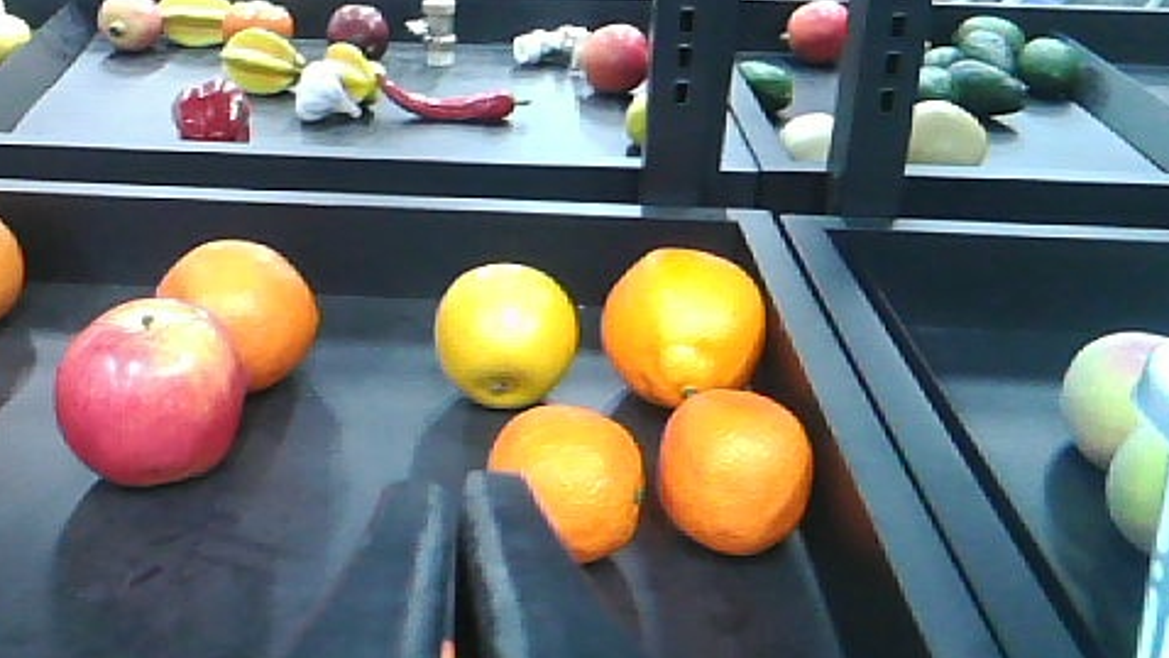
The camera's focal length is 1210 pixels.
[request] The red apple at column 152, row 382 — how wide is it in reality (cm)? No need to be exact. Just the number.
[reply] 9
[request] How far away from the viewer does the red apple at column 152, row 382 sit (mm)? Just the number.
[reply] 587
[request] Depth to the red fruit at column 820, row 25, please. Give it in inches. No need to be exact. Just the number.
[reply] 58
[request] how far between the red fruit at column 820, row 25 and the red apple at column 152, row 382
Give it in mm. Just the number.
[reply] 1132
